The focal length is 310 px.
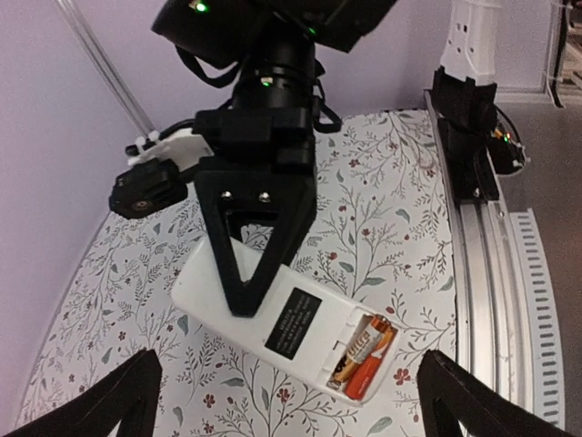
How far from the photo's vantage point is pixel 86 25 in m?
0.573

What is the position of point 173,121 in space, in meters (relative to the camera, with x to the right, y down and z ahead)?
(-0.320, -0.256, 0.799)

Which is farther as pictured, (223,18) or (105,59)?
(105,59)

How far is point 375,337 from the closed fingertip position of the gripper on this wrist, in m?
0.076

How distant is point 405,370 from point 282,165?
0.862 feet

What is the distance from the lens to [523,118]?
0.446 meters

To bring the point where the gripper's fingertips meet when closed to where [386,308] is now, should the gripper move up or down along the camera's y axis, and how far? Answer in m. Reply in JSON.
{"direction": "down", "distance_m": 0.057}

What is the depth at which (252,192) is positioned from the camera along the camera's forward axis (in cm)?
16.4

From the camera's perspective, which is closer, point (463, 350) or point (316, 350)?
point (316, 350)

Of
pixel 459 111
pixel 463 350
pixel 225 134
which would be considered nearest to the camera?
pixel 225 134

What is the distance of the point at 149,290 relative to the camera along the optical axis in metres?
0.469

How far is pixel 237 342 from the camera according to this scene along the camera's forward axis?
0.158 metres

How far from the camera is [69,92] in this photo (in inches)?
22.82

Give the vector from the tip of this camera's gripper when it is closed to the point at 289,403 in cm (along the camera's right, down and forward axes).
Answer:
(0.1, 15.7, 20.7)

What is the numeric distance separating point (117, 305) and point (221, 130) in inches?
18.06

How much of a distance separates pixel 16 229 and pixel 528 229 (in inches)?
34.80

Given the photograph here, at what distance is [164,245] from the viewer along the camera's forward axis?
52.6 centimetres

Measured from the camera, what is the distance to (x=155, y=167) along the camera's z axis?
0.193 meters

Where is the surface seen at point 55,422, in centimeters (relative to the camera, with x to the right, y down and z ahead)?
(-5.4, 4.8, 4.6)

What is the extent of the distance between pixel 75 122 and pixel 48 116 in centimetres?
7.6

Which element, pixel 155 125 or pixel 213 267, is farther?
pixel 155 125

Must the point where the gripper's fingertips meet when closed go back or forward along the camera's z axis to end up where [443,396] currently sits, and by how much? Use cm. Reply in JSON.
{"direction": "back", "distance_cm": 1.7}

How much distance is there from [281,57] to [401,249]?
0.934ft

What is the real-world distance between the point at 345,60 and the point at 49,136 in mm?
665

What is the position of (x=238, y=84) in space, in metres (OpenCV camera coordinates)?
(-0.034, -0.089, 0.198)

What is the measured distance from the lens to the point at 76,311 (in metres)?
0.492

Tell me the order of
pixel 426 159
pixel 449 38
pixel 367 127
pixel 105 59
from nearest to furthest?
pixel 449 38, pixel 426 159, pixel 367 127, pixel 105 59
